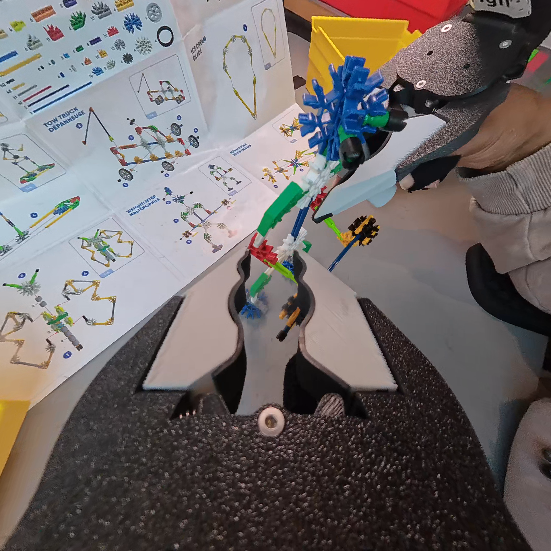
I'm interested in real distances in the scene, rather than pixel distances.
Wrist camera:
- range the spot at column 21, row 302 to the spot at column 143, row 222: 14.8 centimeters
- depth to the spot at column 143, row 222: 30.3 centimeters
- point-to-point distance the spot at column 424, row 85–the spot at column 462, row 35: 3.6 centimeters
